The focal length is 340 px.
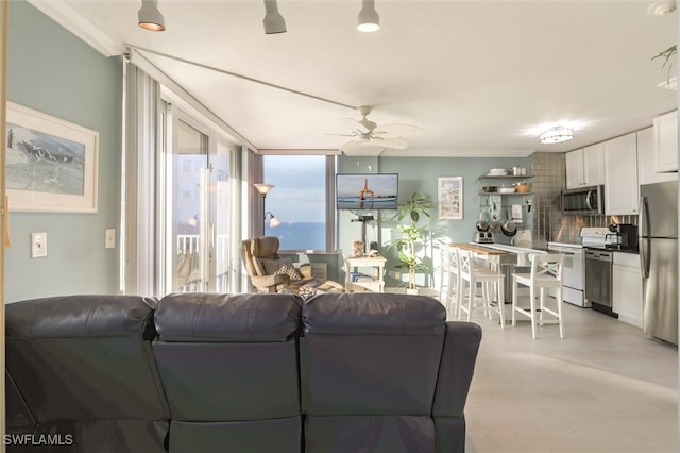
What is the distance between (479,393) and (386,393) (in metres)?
1.51

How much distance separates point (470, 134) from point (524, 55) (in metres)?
2.31

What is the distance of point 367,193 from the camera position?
18.6ft

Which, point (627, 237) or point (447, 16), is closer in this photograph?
point (447, 16)

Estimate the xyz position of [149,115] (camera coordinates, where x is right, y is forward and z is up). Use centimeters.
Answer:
(-147, 263, 86)

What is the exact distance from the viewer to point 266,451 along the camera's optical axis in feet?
4.67

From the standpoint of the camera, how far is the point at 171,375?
1335mm

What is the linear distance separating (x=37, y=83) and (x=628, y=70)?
4124 mm

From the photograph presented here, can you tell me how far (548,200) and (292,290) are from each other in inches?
182

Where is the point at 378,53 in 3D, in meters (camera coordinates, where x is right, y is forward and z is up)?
(0.29, 2.52, 1.28)

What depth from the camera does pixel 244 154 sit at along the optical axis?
18.2 feet

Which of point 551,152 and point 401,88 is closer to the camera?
point 401,88

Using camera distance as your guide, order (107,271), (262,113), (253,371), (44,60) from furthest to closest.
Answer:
(262,113)
(107,271)
(44,60)
(253,371)

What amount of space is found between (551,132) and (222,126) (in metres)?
4.12

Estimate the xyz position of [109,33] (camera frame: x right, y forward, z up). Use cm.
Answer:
(-152, 226, 128)

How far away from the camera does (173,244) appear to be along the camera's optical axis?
3455 millimetres

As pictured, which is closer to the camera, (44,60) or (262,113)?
(44,60)

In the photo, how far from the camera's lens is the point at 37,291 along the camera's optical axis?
6.13ft

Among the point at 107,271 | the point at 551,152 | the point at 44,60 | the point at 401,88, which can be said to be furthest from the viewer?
the point at 551,152

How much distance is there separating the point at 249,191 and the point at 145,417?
14.4 feet

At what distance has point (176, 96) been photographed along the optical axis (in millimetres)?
3215

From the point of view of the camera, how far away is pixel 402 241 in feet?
18.6

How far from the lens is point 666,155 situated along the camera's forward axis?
3803mm
